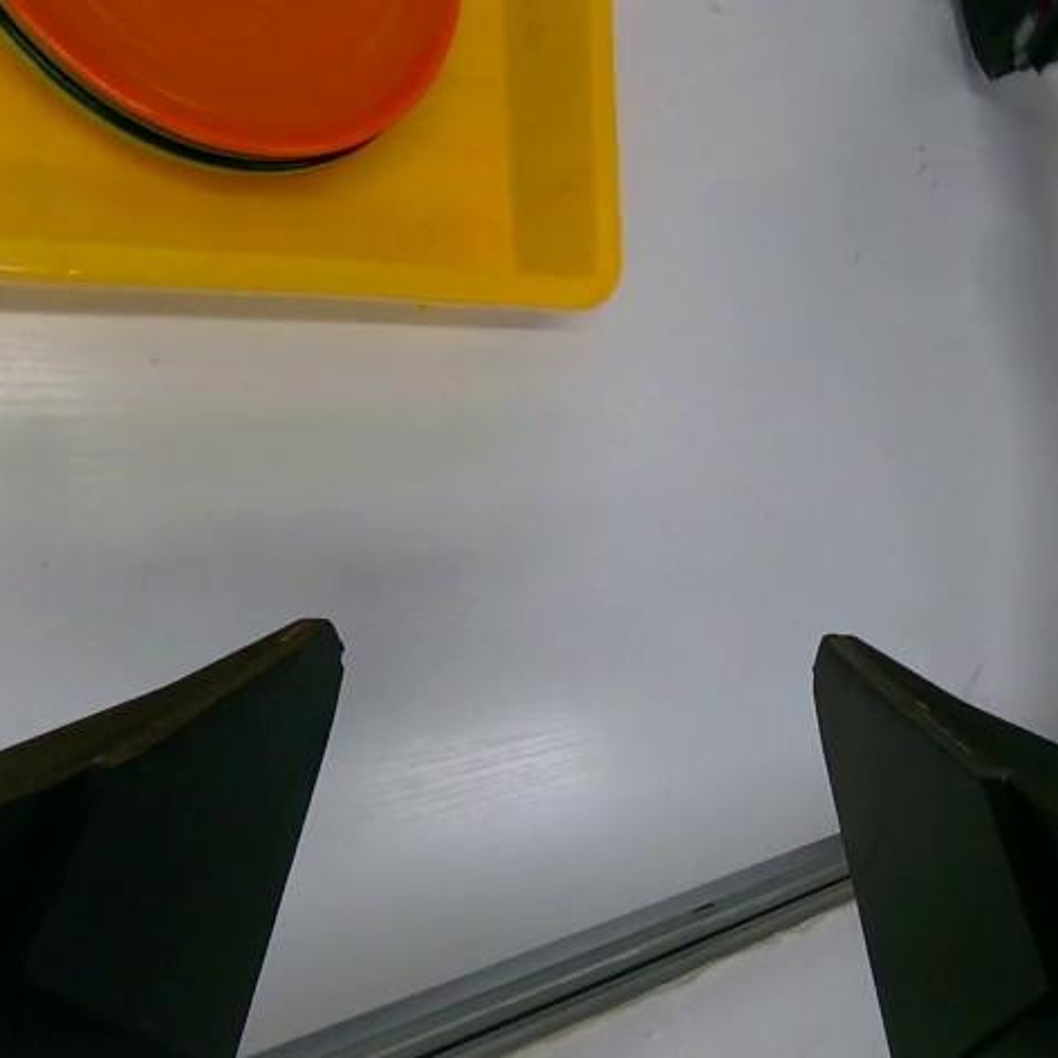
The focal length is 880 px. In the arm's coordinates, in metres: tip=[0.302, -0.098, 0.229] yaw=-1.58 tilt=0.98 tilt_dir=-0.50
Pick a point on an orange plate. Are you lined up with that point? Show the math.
Orange plate: at (231, 77)
Where the gripper would land, going straight down: (261, 560)
Error right in the picture ≈ -0.018 m
Error up in the picture ≈ 0.152 m
Picture right, in the arm's axes = (cos(yaw), sin(yaw)) = (cos(-1.58), sin(-1.58)) = (-0.009, -1.000)
Picture up, in the arm's axes = (-sin(yaw), cos(yaw)) = (1.000, -0.009)
Move = error right × picture right + error up × picture up = -0.018 × (-0.009, -1.000) + 0.152 × (1.000, -0.009) = (0.152, 0.017) m
Target = tip + move = (0.302, -0.098) + (0.152, 0.017) = (0.454, -0.081) m
Length of the move = √(0.152² + 0.017²) = 0.153 m
Lined up (within 0.02 m)? 0.153 ≥ 0.02, so no
